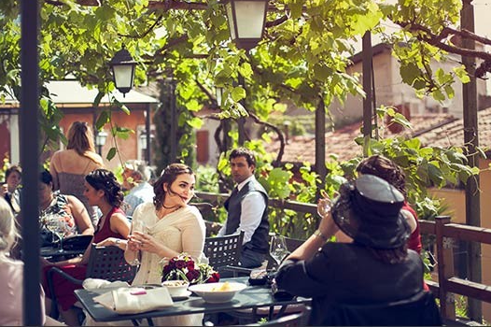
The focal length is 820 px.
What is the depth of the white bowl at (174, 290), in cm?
409.0
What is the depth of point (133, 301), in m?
3.830
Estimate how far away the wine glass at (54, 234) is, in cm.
645.3
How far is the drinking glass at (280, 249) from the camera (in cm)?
440.2
